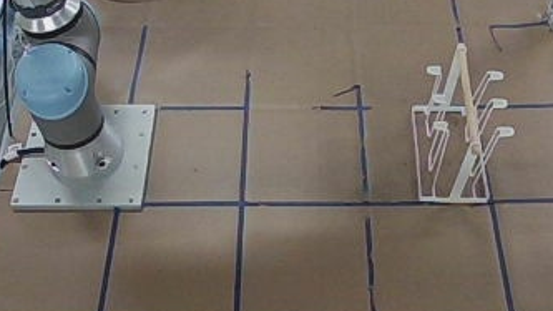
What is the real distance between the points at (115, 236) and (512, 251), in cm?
74.1
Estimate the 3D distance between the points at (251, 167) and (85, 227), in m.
0.34
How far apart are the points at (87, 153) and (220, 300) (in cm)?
37.9
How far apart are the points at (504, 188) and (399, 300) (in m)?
0.32
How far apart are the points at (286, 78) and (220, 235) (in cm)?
41.3
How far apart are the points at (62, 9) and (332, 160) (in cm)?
56.5
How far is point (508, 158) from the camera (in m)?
1.23
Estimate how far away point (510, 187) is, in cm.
119.4
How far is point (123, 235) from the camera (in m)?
1.15
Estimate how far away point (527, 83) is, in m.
1.33
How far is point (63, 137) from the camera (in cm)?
108.9
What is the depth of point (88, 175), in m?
1.18
